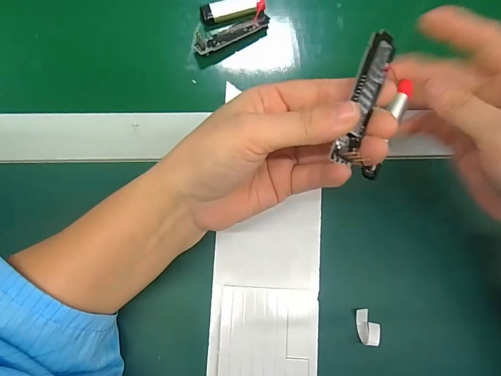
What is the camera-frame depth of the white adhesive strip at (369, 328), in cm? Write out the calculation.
Opposite edges: (366, 308), (366, 346)
Real size across the view ≈ 2.8 cm
Apparent size = 346 - 308 = 38 px
Focal length ≈ 340 px
Distance from the camera = focal length × real size / apparent size = 340 × 2.8 / 38 = 25.1 cm
